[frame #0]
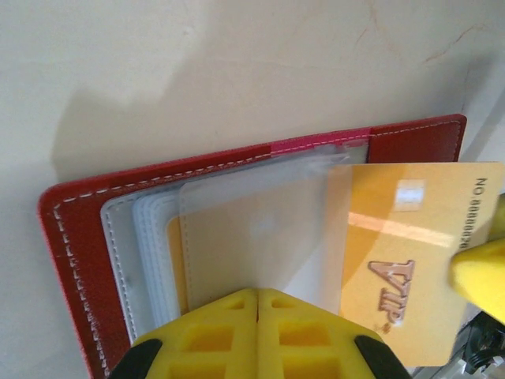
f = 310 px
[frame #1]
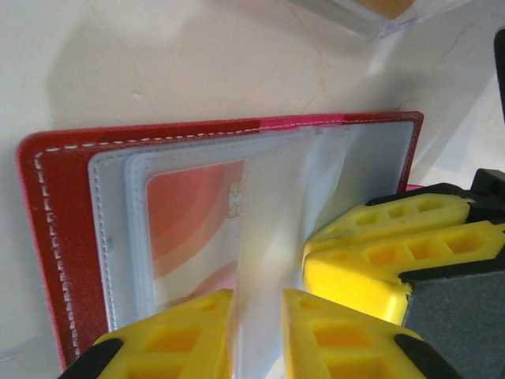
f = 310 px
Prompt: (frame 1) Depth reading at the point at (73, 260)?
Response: approx. 2.8 inches

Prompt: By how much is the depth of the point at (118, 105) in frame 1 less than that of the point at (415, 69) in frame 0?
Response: 2.0 inches

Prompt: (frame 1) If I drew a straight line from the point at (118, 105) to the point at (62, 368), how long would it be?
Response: approx. 2.8 inches

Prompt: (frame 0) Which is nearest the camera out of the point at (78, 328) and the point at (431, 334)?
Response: the point at (78, 328)

